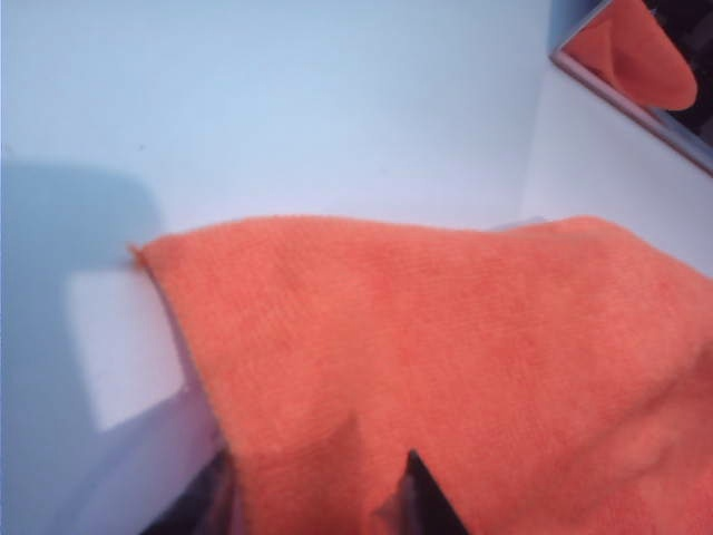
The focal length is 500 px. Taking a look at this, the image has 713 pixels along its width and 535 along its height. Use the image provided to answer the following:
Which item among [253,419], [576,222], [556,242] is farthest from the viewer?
[576,222]

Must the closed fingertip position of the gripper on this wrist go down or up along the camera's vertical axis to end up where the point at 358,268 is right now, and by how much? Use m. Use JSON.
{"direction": "up", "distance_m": 0.038}

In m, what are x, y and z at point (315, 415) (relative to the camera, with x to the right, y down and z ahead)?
(-0.012, 0.034, 0.116)

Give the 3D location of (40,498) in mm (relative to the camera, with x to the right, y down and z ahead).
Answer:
(-74, 52, 114)

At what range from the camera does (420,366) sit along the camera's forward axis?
14.0cm

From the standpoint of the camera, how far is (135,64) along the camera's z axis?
0.138 meters

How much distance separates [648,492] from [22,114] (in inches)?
9.07

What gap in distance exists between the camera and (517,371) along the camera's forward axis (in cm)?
14.9

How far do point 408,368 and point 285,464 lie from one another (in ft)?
0.142

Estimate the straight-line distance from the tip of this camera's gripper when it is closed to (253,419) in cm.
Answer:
2.3

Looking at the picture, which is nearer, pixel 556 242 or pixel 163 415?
pixel 163 415

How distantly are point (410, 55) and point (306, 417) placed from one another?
0.136m

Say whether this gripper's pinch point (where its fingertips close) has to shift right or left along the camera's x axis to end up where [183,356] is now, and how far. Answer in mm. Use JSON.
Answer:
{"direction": "left", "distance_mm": 39}

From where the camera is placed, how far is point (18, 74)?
0.406 feet

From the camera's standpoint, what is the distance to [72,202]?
12.6 cm

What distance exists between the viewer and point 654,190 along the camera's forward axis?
0.251 meters

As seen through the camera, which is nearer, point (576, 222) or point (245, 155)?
point (245, 155)

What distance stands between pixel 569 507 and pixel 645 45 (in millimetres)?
187

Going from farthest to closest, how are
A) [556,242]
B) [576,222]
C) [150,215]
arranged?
[576,222] > [556,242] > [150,215]

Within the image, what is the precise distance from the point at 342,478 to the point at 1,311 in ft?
0.285

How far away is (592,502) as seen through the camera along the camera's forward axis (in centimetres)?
16.8

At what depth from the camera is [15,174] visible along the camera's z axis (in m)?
0.121

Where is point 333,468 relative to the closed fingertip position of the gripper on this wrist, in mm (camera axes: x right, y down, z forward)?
(2, 8, 22)

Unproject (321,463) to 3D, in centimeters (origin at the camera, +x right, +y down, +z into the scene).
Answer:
(-1.0, 4.4, 11.4)

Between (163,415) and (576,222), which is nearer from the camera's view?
(163,415)

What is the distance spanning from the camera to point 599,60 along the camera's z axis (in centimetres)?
22.4

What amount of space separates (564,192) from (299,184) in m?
0.122
